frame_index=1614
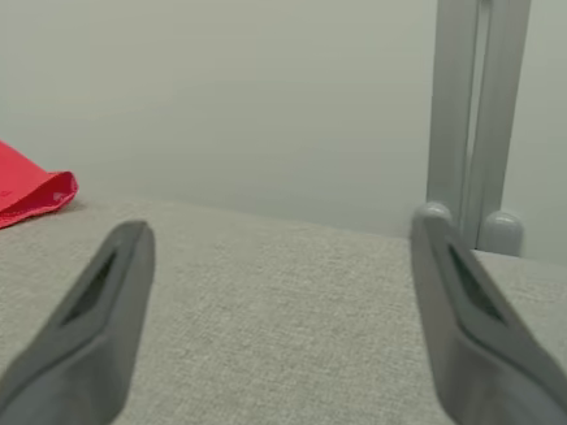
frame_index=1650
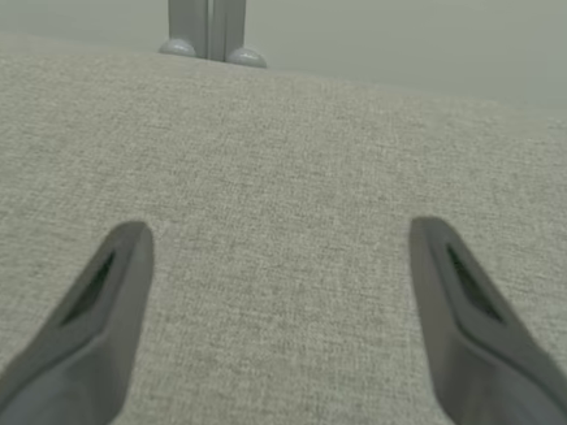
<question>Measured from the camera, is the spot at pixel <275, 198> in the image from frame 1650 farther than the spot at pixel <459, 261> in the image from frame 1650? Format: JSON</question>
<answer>{"value": true}</answer>
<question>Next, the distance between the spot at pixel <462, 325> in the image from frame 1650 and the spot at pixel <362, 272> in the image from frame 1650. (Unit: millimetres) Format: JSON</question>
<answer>{"value_mm": 111}</answer>
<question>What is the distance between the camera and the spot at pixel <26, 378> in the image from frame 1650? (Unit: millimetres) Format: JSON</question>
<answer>{"value_mm": 76}</answer>
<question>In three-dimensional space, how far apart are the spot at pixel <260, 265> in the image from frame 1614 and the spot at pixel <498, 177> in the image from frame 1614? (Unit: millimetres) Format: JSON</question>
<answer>{"value_mm": 365}</answer>
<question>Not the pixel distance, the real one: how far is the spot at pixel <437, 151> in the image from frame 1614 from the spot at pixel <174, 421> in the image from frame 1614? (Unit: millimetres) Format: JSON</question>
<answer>{"value_mm": 464}</answer>
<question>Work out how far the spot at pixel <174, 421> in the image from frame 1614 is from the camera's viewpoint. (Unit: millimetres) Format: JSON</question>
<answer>{"value_mm": 255}</answer>
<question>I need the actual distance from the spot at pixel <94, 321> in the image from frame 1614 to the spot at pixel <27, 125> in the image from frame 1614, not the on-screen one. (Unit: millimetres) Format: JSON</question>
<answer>{"value_mm": 846}</answer>
